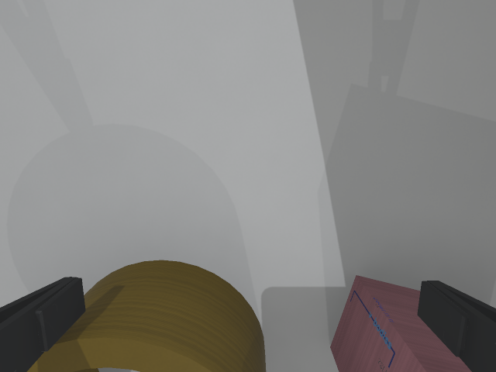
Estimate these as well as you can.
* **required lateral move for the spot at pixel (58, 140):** left
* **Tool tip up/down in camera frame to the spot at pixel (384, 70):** up
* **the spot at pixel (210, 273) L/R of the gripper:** left
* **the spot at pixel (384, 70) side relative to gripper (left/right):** right
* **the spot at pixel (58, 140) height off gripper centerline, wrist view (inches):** 2 up
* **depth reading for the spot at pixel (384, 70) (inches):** 4
